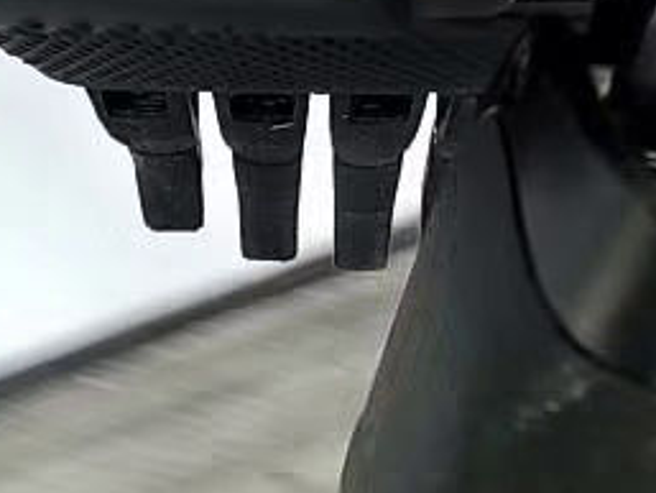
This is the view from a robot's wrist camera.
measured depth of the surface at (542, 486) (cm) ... 6.4
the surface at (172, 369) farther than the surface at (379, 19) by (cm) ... 52.4
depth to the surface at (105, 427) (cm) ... 58.0
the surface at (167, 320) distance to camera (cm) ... 59.3
